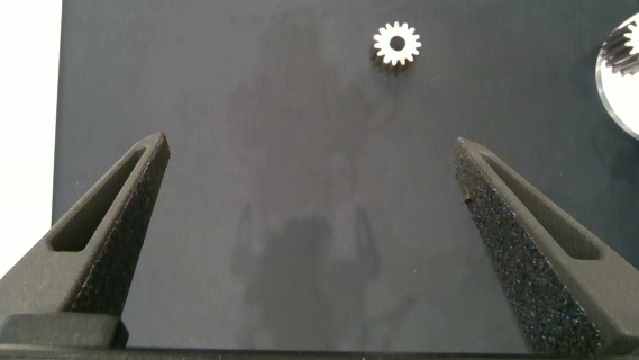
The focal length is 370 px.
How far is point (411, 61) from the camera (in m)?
0.34
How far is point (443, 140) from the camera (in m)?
0.35
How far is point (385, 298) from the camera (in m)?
0.33
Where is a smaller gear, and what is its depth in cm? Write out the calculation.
Pixel: (398, 44)
Edges: (374, 44), (420, 44)
Size in the image = 420 - 374 = 46 px
Real size ~ 4.2 cm
Distance = focal length * real size / size in the image = 370 * 4.2 / 46 = 33.8 cm
